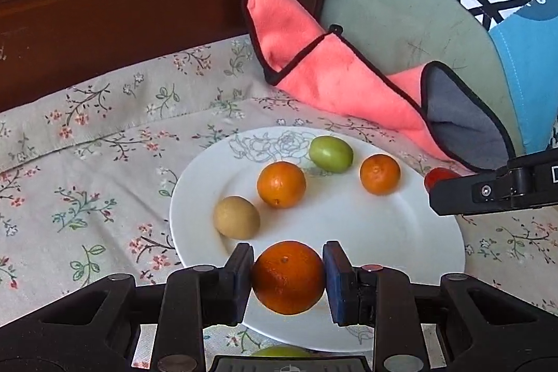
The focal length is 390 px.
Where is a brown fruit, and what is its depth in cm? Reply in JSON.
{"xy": [237, 216], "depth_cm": 22.9}
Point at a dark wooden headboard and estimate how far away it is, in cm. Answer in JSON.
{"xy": [110, 8], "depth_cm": 29.2}
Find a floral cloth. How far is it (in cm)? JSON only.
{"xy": [32, 205], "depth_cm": 23.3}
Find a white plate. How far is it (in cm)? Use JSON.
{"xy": [395, 246], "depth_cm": 26.0}
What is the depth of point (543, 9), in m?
0.283
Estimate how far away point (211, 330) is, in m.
0.194
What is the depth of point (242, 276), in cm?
11.7
